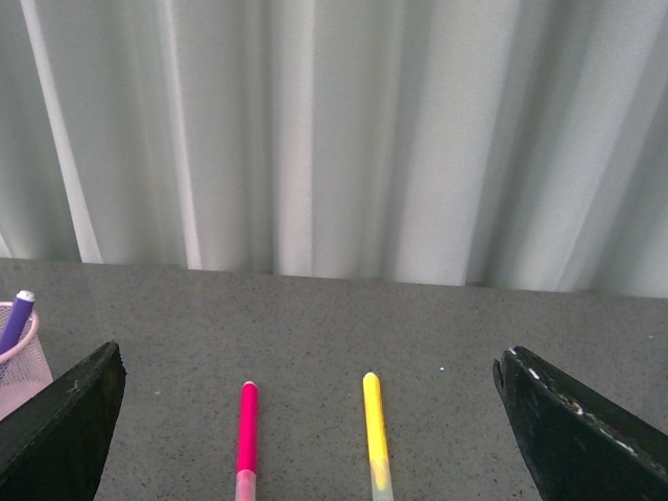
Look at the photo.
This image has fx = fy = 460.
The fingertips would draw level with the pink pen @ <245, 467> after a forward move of 15.5 centimeters.
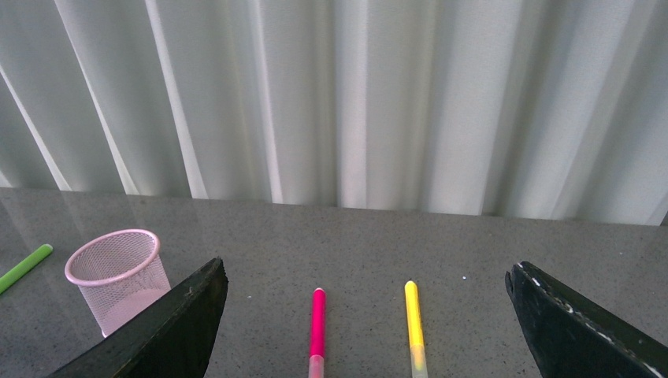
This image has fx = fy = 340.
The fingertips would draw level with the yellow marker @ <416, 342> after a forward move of 16.8 centimeters.
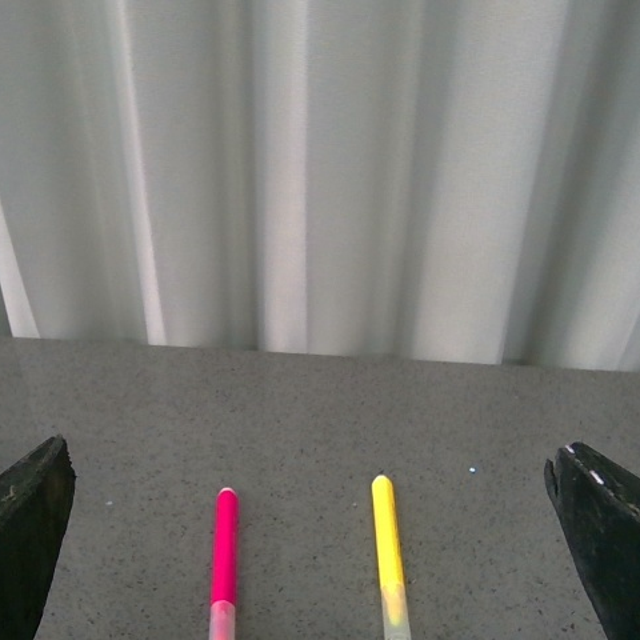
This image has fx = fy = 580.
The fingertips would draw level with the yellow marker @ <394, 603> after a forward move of 15.2 centimeters.
